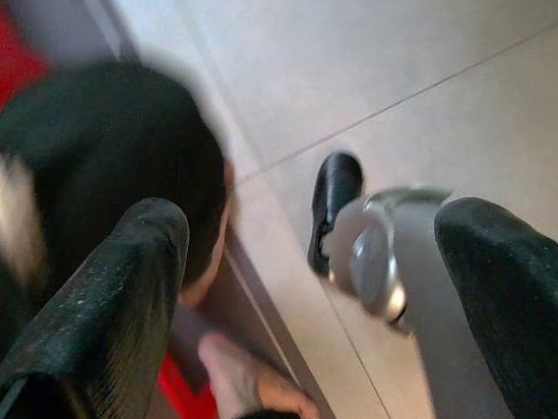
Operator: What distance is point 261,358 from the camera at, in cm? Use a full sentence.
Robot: The range from the camera to point 261,358 is 67.0 centimetres.
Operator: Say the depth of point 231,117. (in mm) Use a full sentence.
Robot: The camera sees point 231,117 at a depth of 618 millimetres.
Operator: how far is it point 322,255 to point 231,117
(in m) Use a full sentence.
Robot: From point 322,255 to point 231,117 it is 0.254 metres.
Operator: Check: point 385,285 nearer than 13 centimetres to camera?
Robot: No
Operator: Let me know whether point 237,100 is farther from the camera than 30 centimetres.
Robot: Yes
